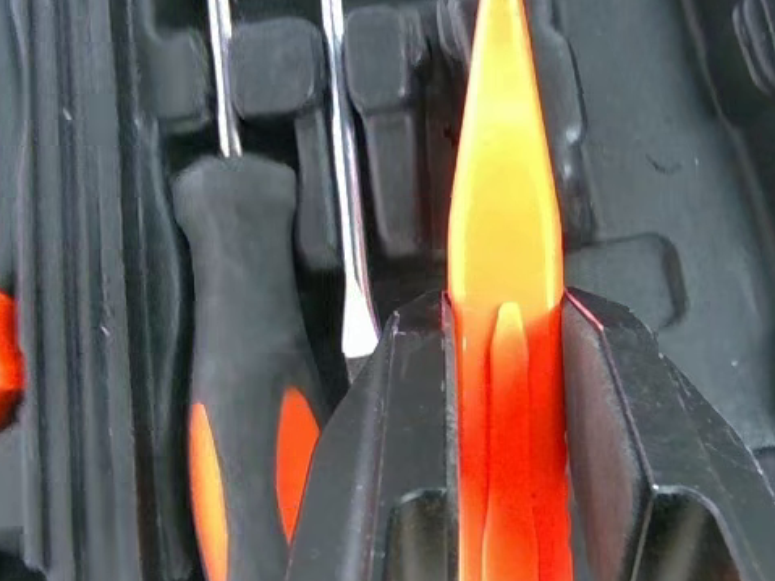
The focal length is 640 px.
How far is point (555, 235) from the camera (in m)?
0.092
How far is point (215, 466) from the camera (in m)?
0.111
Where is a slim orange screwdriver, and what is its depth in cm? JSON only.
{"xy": [503, 227], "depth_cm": 9.2}
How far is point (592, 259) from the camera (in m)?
0.132
